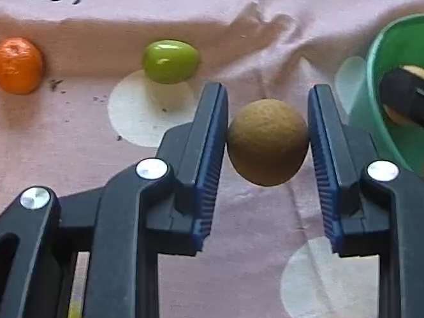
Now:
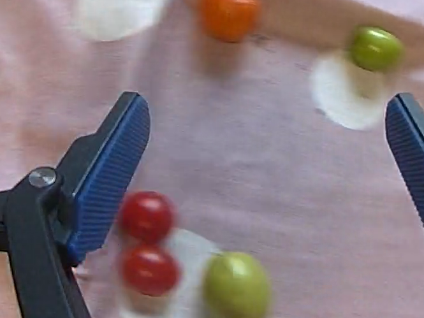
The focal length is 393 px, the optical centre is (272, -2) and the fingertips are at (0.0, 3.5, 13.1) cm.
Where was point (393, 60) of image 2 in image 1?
[194, 66]
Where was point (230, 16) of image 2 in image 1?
[13, 72]
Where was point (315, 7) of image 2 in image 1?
[99, 38]
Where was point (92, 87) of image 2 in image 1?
out of view
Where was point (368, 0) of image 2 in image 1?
[154, 15]
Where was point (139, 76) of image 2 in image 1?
out of view
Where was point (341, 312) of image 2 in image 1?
out of view
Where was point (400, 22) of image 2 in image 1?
[193, 26]
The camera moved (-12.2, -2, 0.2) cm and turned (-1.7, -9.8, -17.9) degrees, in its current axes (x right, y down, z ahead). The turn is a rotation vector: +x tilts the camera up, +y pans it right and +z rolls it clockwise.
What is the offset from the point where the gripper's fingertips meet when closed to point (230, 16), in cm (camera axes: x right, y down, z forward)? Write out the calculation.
Match in image 1: (13, 72)
Lens distortion: too large to triangulate
Estimated depth ≈ 25.7 cm
Right of the camera = (x - centre x) · depth / focal length = (230 - 272) · 25.7 / 393 = -2.7 cm
Down from the camera = (y - centre y) · depth / focal length = (16 - (-2)) · 25.7 / 393 = 1.2 cm
Offset = (right, down, depth) - fingertips = (-2.7, 1.2, 25.7) - (0.0, 3.5, 13.1) = (-2.7, -2.3, 12.6) cm
Is that point where the fingertips would close? no
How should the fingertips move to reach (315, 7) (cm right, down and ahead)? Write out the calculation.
Match in image 1: (99, 38)
Lens distortion: too large to triangulate
Estimated depth ≈ 30.1 cm
Right of the camera = (x - centre x) · depth / focal length = (315 - 272) · 30.1 / 393 = 3.3 cm
Down from the camera = (y - centre y) · depth / focal length = (7 - (-2)) · 30.1 / 393 = 0.7 cm
Offset = (right, down, depth) - fingertips = (3.3, 0.7, 30.1) - (0.0, 3.5, 13.1) = (3.3, -2.8, 17.0) cm
Is that point where the fingertips would close? no
